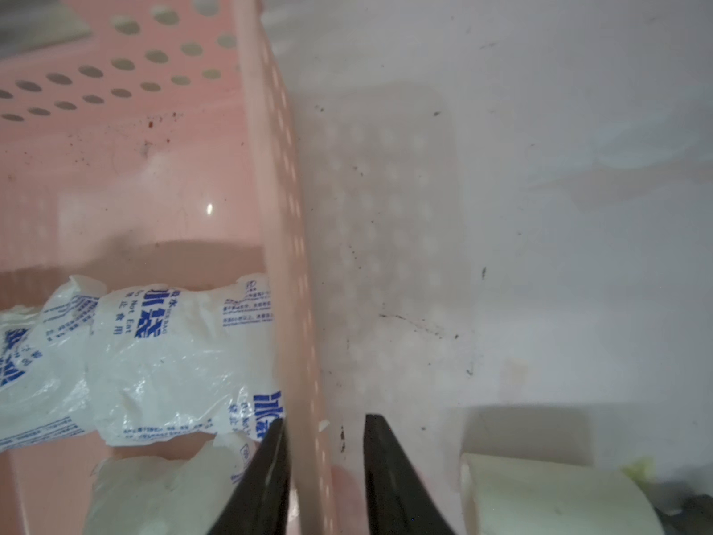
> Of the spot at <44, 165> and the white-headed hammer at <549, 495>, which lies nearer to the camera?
The white-headed hammer at <549, 495>
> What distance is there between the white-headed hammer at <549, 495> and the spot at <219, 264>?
About 16.7 cm
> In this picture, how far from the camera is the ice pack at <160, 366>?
About 11.5 cm
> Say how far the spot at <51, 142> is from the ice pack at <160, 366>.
About 14.0 cm
